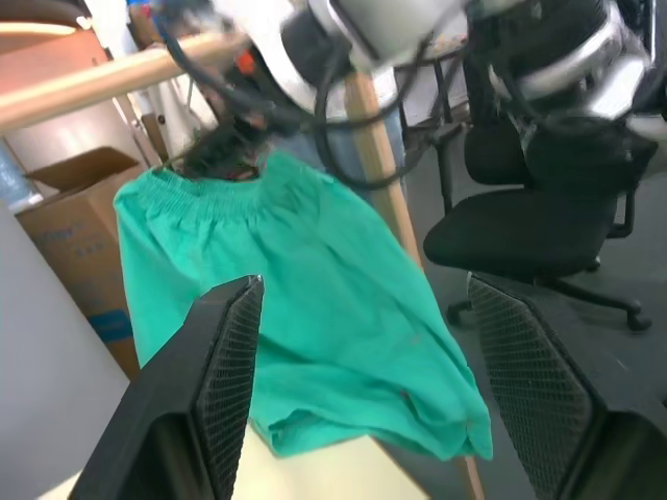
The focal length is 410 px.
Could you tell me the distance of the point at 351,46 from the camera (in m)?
0.223

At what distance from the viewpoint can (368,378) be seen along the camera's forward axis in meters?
0.364

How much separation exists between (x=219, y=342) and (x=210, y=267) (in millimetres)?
323

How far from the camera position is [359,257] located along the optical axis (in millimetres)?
348

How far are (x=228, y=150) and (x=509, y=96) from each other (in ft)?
0.743

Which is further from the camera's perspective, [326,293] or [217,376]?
[326,293]

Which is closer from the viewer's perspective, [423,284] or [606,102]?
[606,102]

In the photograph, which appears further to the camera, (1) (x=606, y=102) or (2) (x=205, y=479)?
(1) (x=606, y=102)

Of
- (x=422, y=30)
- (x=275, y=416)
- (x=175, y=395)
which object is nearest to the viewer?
(x=175, y=395)

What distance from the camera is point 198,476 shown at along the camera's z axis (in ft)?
0.214

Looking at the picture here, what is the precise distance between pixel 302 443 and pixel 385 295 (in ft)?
0.446

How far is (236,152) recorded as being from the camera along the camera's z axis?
0.361 metres

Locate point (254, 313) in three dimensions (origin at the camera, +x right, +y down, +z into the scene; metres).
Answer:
(-0.018, 0.014, 0.097)

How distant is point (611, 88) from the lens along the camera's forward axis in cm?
25.8

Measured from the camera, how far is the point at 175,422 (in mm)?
60

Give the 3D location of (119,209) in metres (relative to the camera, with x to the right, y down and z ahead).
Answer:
(-0.201, -0.040, 0.385)

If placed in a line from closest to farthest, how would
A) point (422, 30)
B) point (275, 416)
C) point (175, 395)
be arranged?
point (175, 395)
point (422, 30)
point (275, 416)

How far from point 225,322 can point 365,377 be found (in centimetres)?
30.9

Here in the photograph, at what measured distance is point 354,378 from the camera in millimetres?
366

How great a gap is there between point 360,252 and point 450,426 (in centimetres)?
17.7

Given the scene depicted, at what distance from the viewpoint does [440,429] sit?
1.199 feet

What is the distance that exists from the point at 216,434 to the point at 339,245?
0.288 meters

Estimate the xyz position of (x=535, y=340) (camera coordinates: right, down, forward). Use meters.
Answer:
(0.036, 0.016, 0.073)
